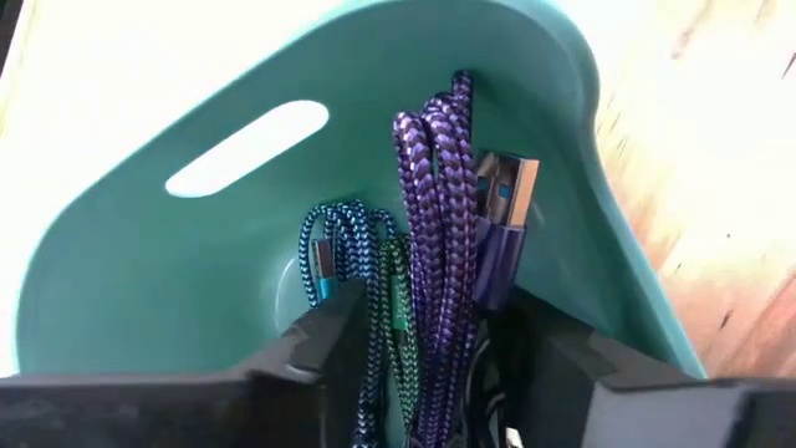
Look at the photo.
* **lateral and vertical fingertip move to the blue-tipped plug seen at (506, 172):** right by 0.012 m, up by 0.037 m
